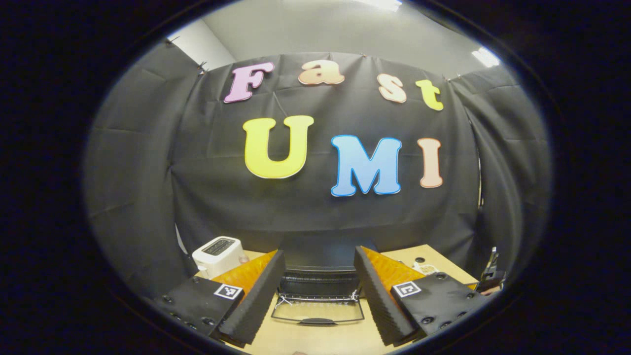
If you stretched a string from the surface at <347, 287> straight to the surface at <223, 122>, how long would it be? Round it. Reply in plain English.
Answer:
As the crow flies, the surface at <347, 287> to the surface at <223, 122> is 102 cm.
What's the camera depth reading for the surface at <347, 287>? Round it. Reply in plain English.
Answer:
The distance between the lens and the surface at <347, 287> is 43 cm.
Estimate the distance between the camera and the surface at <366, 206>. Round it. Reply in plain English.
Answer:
The surface at <366, 206> lies at roughly 71 cm from the camera.
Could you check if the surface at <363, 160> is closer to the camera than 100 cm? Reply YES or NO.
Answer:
YES
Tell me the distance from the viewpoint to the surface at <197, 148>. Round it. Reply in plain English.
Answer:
In this image, the depth of the surface at <197, 148> is roughly 68 cm.
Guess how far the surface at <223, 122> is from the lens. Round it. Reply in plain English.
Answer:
The surface at <223, 122> has a depth from the camera of 68 cm.
